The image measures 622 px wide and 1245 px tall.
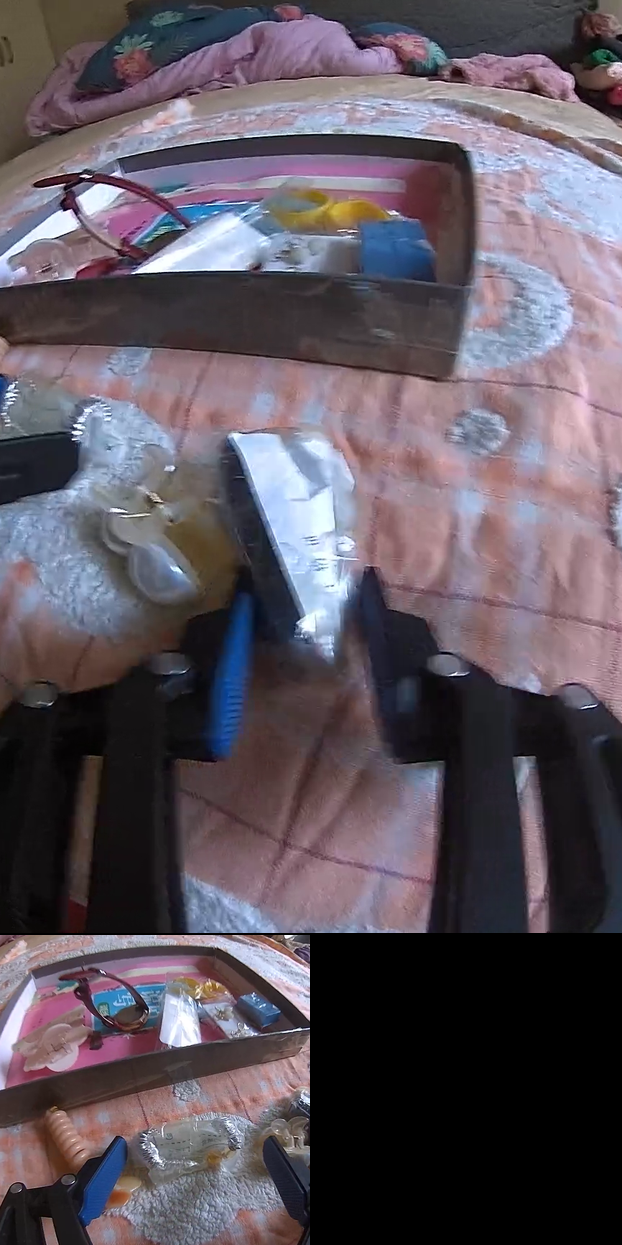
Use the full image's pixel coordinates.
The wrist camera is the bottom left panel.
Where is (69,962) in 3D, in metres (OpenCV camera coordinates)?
(-0.136, -0.181, 0.234)

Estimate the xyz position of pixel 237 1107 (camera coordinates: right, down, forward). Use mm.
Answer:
(63, 14, 146)

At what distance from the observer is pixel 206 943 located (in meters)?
0.393

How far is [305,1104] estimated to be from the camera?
0.399ft

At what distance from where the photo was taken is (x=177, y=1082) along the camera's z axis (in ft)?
0.499

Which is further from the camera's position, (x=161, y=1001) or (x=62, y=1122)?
(x=161, y=1001)

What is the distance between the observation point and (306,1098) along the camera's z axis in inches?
4.99

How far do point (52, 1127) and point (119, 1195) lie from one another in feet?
0.201

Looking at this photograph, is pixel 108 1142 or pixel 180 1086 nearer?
pixel 108 1142

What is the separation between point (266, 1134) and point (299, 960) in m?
0.623

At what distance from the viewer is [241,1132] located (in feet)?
0.448

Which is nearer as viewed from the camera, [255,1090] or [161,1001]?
[255,1090]

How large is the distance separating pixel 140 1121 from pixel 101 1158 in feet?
0.164

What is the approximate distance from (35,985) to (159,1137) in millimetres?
288

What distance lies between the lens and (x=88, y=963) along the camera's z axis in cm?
24.4

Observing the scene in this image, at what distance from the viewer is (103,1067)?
11.6 centimetres

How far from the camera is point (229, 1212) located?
0.344 feet

